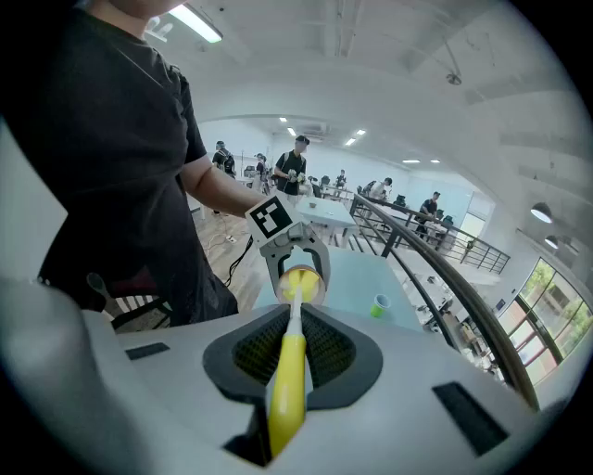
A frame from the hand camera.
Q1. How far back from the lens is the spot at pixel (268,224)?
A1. It's about 8.4 inches away.

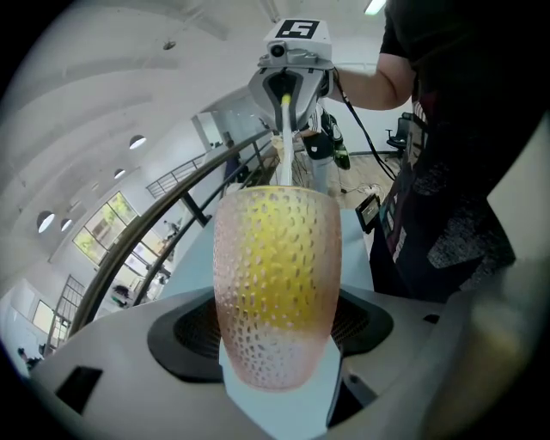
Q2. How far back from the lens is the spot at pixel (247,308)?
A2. It's about 2.7 inches away.

